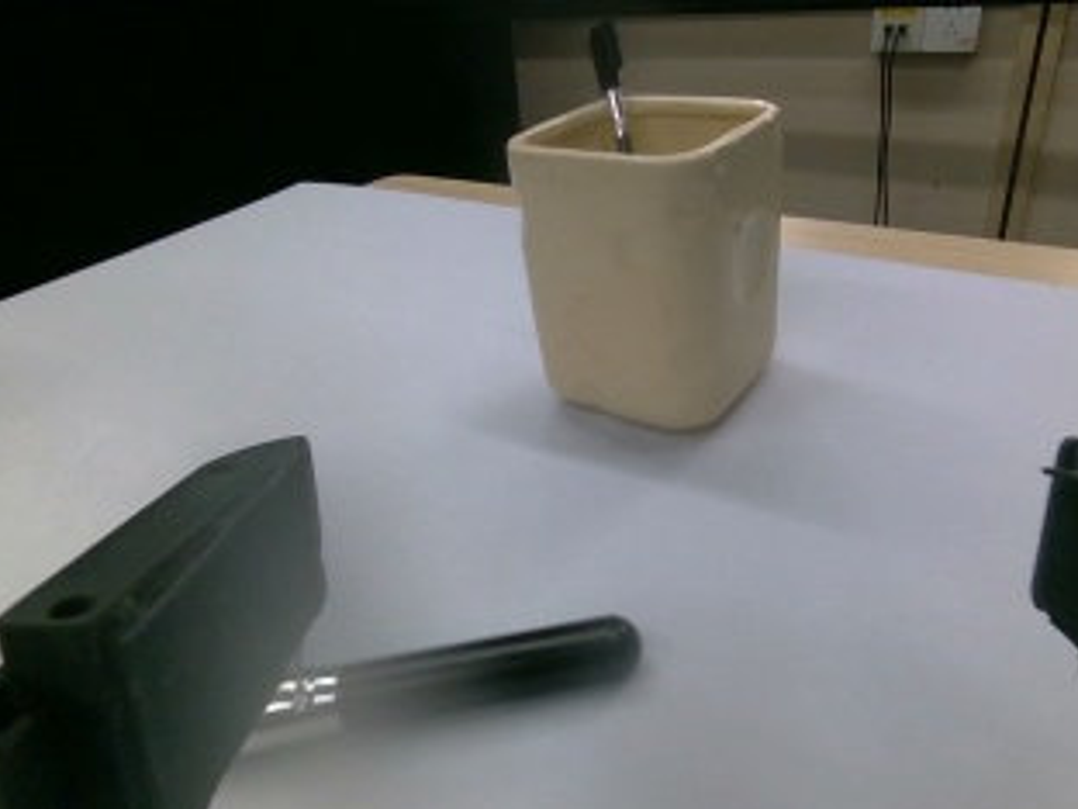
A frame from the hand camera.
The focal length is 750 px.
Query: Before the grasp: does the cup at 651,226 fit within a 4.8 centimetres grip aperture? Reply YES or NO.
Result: NO
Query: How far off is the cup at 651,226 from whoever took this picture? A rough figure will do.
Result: That's 24 centimetres.
